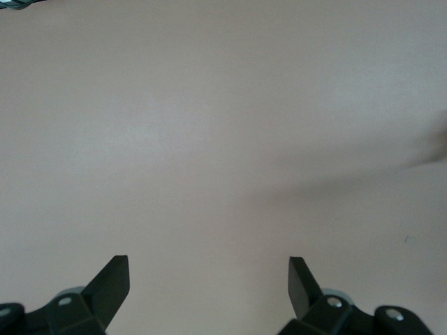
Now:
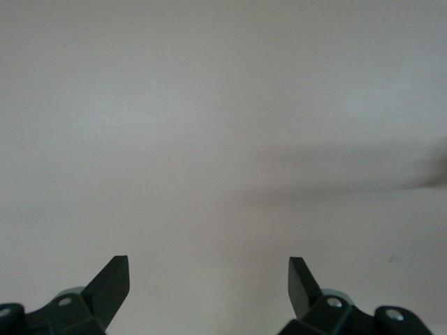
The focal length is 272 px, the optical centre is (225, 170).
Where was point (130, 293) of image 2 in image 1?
[154, 304]
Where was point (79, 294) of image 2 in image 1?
on the gripper
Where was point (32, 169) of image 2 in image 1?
[49, 197]
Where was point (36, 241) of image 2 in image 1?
[60, 264]
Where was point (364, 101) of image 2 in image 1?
[354, 88]
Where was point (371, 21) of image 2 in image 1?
[348, 12]
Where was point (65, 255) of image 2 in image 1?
[88, 275]
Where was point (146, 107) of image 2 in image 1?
[147, 124]
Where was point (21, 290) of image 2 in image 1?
hidden
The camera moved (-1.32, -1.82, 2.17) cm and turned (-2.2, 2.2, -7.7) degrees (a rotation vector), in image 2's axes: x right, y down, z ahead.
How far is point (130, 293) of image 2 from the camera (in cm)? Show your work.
Same point in image 1: (154, 304)
Lens distortion: small
Corrected for the turn = (154, 304) rotated by (2.2, -2.2, 7.7) degrees = (127, 282)
Shift in y = 282 - 293 = -11 px
Pixels from centre = 282 - 170 = 112 px
Depth = (focal length * move down - pixels from centre * move ahead) / shift = (272 * (-1.82) - 112 * 2.17) / (-11) = (-495.04 - 243.04) / (-11) = -738.08 / (-11) = 67.1 cm
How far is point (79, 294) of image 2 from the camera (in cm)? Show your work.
Same point in image 1: it moves with the camera, so can't triangulate
Depth by eye ≈ 12.1 cm
